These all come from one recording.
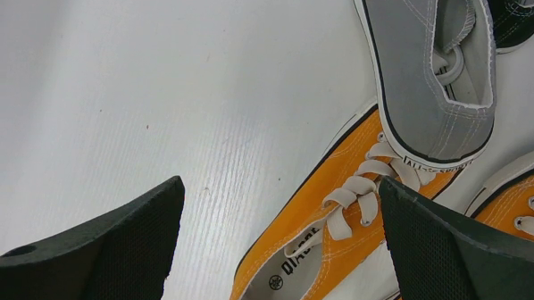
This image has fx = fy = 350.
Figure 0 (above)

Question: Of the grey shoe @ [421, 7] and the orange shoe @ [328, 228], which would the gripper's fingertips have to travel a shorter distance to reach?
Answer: orange shoe

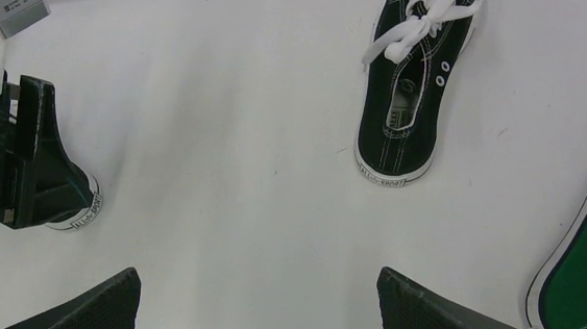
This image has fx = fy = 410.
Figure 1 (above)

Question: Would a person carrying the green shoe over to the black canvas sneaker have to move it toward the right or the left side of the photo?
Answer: left

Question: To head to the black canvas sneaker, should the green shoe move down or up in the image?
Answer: up

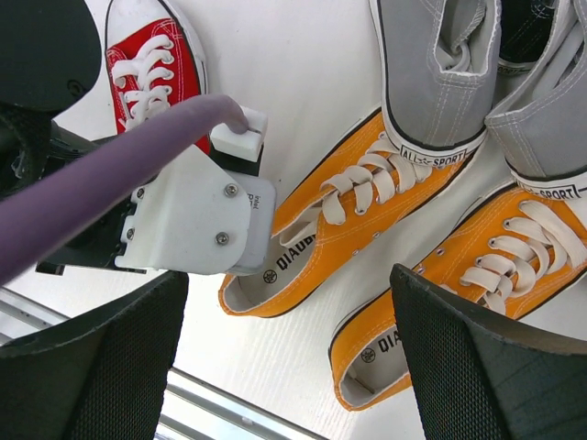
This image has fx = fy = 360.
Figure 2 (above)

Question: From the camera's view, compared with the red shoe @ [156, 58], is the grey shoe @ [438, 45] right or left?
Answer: right

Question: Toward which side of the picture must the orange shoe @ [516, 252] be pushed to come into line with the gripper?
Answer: left

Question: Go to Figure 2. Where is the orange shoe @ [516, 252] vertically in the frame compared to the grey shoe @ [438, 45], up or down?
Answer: down

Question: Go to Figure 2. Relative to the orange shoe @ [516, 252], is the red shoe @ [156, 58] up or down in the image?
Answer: up

